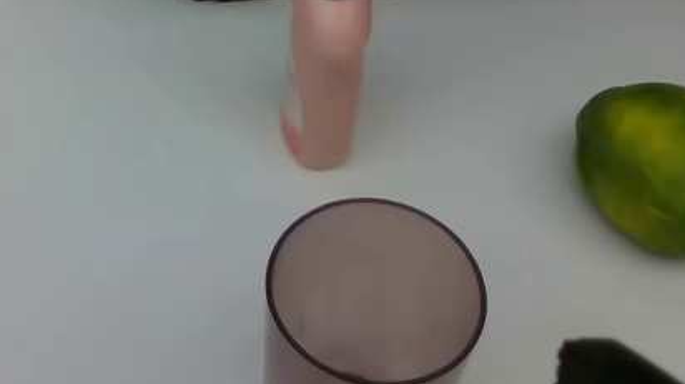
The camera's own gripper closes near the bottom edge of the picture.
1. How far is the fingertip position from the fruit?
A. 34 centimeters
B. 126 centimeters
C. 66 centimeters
A.
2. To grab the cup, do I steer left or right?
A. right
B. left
A.
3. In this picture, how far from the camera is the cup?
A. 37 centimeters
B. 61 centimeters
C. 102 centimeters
A.
